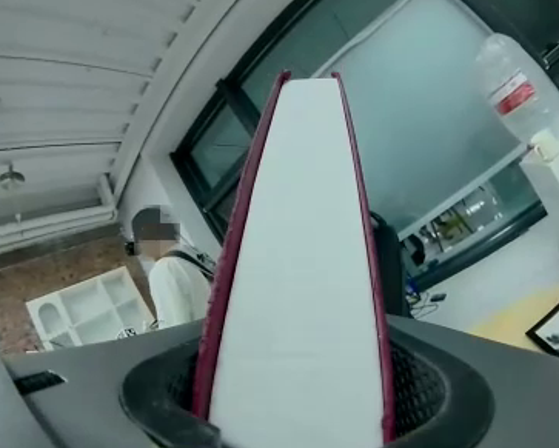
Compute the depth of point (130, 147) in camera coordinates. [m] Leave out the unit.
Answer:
2.00
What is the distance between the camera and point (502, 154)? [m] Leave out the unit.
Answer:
0.94
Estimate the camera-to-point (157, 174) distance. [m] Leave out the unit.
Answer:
2.01
